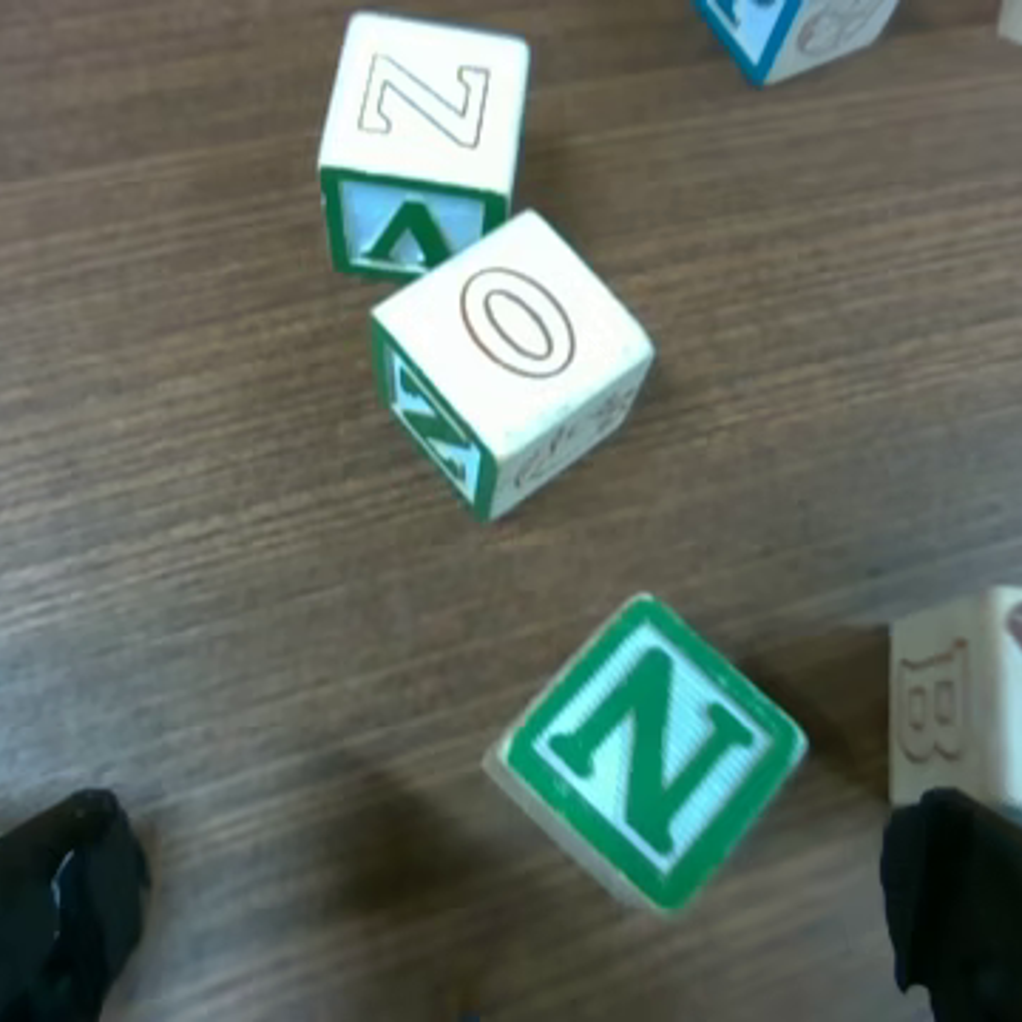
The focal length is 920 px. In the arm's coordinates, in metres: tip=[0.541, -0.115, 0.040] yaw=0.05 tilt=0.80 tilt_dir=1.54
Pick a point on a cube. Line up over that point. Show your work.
Cube: at (648, 756)
Where the gripper would land: (491, 840)
Error right in the picture: about 0.019 m
Error up in the picture: about 0.010 m
Picture right, in the arm's axes = (cos(yaw), sin(yaw)) = (cos(0.05), sin(0.05)) = (0.999, 0.050)
Picture up, in the arm's axes = (-sin(yaw), cos(yaw)) = (-0.050, 0.999)
Move = error right * picture right + error up * picture up = 0.019 * (0.999, 0.050) + 0.010 * (-0.050, 0.999) = (0.018, 0.011) m
New position = tip + move = (0.541, -0.115) + (0.018, 0.011) = (0.559, -0.104) m
Distance to move = sqrt(0.018^2 + 0.011^2) = 0.021 m
Lined up already (within 0.02 m)? 0.021 >= 0.02, so no
